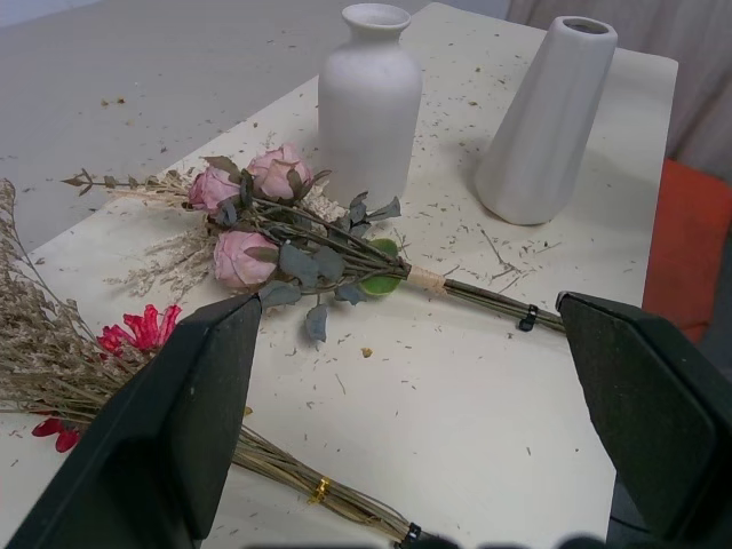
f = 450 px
1. The surface at (357, 144) is how far from the camera? Roughly is fine. Reply in plain English.
The range from the camera to the surface at (357, 144) is 13 inches.
2. Depth ordering question: the surface at (347, 55) in front of the surface at (532, 524) relative to the camera?
Nope
3. What's the depth to the surface at (526, 493)? Roughly is fine. Reply in plain English.
In this image, the depth of the surface at (526, 493) is roughly 9 inches.
4. What's the camera depth reading for the surface at (565, 269)? Roughly is fine. Reply in plain English.
Relative to the camera, the surface at (565, 269) sits at a depth of 13 inches.
